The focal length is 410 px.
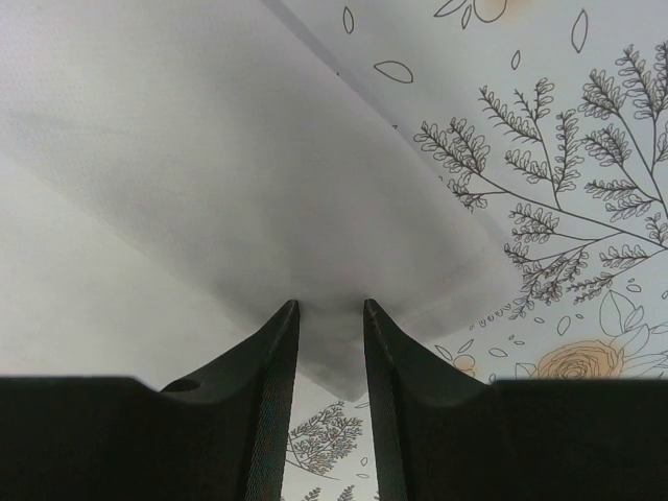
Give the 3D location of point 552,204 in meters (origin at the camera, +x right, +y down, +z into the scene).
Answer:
(0.073, -0.017, 0.136)

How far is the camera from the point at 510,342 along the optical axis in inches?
6.60

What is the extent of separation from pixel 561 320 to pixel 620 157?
0.067m

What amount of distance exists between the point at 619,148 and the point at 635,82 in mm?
19

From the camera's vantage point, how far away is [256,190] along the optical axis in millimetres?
129

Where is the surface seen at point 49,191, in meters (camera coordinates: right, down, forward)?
(-0.089, -0.020, 0.126)

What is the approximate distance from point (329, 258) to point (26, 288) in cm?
10.9

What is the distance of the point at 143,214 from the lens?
0.431 ft

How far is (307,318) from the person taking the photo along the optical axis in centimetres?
15.6

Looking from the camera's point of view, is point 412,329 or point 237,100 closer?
point 237,100

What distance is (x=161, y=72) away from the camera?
4.36 inches

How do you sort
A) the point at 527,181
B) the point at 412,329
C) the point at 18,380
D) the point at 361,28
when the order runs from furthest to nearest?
the point at 412,329
the point at 527,181
the point at 361,28
the point at 18,380

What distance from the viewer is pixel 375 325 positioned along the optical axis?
0.116 m

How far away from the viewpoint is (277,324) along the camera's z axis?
0.116 metres

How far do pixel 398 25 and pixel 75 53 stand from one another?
8.6cm

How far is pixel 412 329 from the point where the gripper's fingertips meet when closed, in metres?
0.036

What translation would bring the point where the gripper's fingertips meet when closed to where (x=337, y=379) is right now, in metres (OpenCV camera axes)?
(0.003, 0.033, 0.024)

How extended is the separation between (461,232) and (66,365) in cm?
16.2

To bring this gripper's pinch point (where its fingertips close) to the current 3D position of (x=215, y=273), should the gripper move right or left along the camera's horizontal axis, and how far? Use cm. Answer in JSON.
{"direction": "left", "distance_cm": 4.0}

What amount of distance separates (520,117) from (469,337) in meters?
0.086

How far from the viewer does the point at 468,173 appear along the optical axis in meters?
0.130

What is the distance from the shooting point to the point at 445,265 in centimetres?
14.6

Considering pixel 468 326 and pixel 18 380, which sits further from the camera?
pixel 468 326

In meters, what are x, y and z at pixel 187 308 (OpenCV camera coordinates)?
(-0.054, 0.020, 0.151)

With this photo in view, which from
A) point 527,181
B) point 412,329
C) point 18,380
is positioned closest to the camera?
point 18,380

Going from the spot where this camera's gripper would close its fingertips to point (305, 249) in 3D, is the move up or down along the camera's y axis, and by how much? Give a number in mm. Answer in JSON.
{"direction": "up", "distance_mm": 21}

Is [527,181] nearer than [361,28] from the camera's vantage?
No
